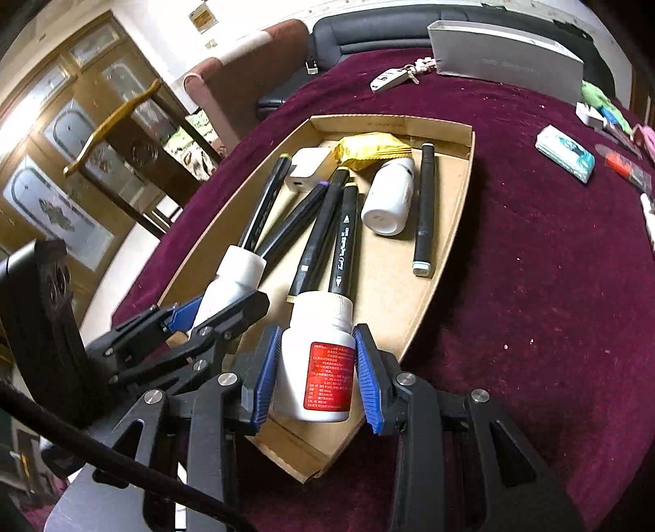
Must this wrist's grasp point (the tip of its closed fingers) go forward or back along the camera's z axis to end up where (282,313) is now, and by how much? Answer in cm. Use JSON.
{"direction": "forward", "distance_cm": 6.3}

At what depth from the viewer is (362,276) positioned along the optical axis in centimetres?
18.3

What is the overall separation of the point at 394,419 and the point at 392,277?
0.121 m

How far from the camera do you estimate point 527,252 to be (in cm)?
14.3

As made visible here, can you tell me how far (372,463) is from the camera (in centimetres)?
11.8

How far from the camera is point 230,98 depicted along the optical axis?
1.025 meters

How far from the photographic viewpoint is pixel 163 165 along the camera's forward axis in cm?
67.7

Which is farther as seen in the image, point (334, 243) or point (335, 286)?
point (334, 243)

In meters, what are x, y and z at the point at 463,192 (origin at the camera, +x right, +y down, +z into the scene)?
(0.105, -0.055, 0.151)

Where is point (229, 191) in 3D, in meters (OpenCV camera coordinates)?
(-0.115, -0.104, 0.314)

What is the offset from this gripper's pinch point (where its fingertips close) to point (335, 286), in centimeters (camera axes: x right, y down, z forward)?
(1.2, -2.5, 4.1)

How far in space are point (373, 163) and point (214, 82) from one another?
1.184 metres

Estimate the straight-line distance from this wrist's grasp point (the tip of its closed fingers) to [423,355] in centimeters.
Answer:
7.2

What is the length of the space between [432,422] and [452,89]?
43.3 centimetres

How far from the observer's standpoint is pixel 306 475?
96mm

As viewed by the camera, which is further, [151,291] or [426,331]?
[151,291]

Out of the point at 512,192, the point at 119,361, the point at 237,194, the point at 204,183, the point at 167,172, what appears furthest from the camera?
the point at 167,172

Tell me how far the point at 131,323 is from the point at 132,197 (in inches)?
117.07

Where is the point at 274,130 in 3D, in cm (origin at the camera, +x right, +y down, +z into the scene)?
(-6.5, -22.2, 35.7)

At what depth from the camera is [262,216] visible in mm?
219

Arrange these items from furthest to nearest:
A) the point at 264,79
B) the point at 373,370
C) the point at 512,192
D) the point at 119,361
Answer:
1. the point at 264,79
2. the point at 512,192
3. the point at 119,361
4. the point at 373,370

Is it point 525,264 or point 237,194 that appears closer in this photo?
point 525,264

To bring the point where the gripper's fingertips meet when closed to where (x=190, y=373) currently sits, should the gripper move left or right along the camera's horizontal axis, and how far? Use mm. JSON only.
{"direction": "left", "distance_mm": 57}

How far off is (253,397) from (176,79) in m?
3.349

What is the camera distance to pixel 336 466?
0.124 meters

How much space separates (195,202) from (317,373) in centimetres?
32.6

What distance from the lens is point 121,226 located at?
2.224 metres
